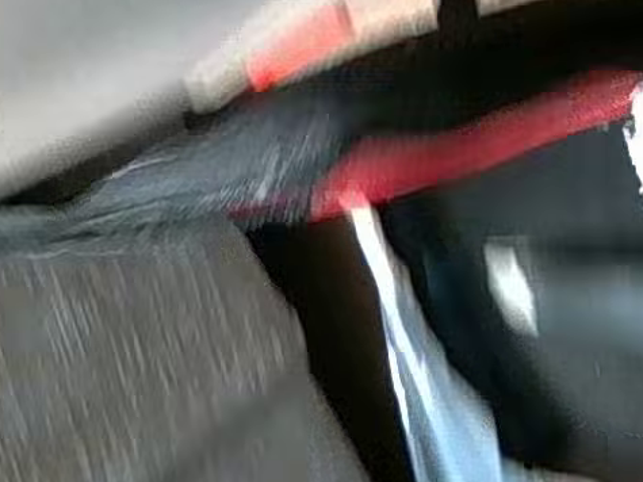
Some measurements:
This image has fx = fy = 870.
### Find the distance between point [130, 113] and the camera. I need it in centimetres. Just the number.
59.7

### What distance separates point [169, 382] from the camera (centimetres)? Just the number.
71.2

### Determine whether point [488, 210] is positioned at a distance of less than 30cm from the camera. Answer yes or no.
No.

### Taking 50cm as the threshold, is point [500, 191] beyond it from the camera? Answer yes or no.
No.

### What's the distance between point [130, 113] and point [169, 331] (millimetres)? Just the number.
203

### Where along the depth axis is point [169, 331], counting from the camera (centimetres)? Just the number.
71.7

